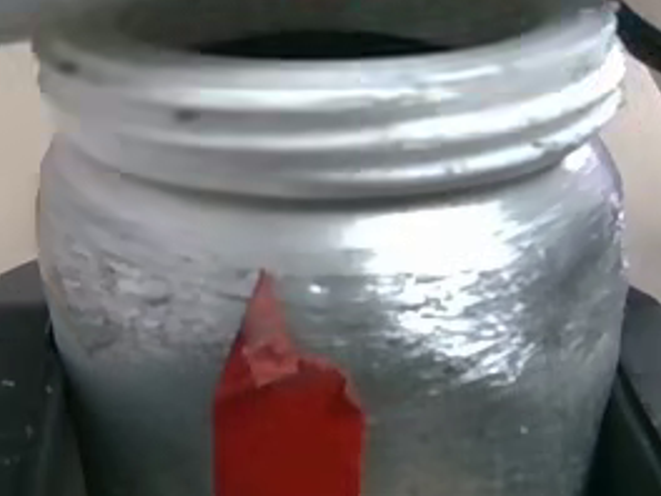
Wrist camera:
Input: Find the depth of the jar at pixel (334, 354). Roughly is fine. Don't use digits.
Output: Six centimetres.
Input: Any idea how far the jar at pixel (334, 354) is from the spot at pixel (424, 6)? Roughly is fine. Don't use digits.
Output: Three centimetres.
Input: In this picture, how far from the camera is the spot at pixel (364, 18)? Roughly is fine. Don't use digits.
Output: Eight centimetres.
